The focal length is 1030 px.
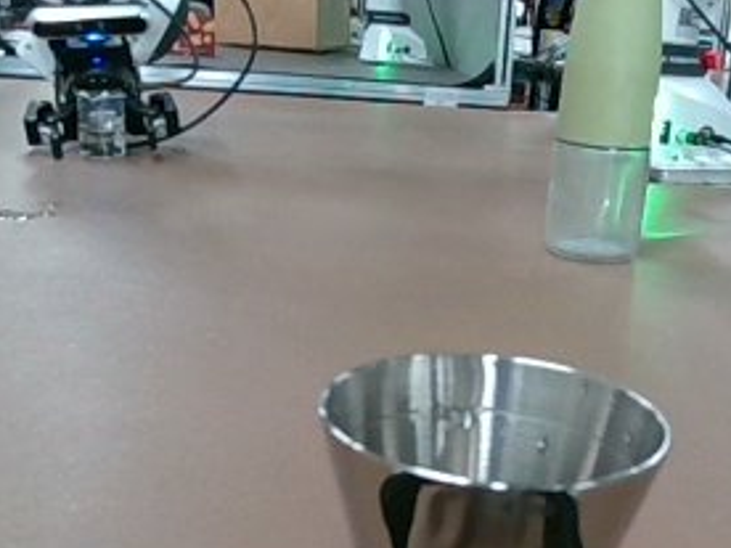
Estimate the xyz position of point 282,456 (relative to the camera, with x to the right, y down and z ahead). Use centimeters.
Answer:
(-3.1, 6.9, 38.8)

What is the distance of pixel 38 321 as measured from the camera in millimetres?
536

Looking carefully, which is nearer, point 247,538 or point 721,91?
point 247,538

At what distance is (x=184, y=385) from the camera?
46.0cm

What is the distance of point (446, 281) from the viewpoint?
0.66 meters

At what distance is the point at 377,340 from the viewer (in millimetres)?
535

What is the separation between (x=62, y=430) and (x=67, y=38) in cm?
71.9

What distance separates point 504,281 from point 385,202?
275 millimetres

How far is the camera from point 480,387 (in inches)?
5.93

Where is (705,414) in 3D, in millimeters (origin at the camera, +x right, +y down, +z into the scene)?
(155, 64, 453)

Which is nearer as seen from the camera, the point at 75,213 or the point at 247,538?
the point at 247,538

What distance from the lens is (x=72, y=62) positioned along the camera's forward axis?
3.461 ft

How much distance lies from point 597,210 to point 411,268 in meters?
0.15

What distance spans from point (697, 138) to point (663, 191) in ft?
0.54

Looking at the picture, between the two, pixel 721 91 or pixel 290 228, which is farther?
pixel 721 91

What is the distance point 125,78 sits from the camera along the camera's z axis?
1.08 meters

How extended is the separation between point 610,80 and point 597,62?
16 mm

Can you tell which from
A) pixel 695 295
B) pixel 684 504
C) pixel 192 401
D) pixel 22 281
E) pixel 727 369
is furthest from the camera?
pixel 695 295

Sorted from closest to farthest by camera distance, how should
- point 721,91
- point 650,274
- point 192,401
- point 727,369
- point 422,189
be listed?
point 192,401, point 727,369, point 650,274, point 422,189, point 721,91

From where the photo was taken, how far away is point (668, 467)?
394 millimetres

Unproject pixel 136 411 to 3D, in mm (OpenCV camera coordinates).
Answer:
(-93, 57, 427)

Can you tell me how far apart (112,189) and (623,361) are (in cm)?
52.8

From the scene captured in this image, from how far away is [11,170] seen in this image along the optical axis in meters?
0.98
